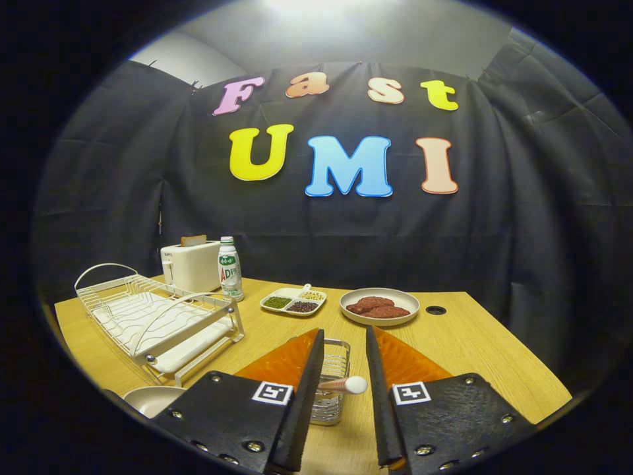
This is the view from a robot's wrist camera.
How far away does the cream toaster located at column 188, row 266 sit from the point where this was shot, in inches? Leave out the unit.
20
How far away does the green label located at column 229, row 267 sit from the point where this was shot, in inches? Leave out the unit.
21
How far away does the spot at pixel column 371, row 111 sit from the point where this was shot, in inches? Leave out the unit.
31
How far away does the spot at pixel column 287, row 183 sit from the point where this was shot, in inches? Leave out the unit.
34
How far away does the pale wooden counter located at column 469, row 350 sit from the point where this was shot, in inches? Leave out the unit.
10
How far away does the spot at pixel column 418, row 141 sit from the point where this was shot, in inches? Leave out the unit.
29
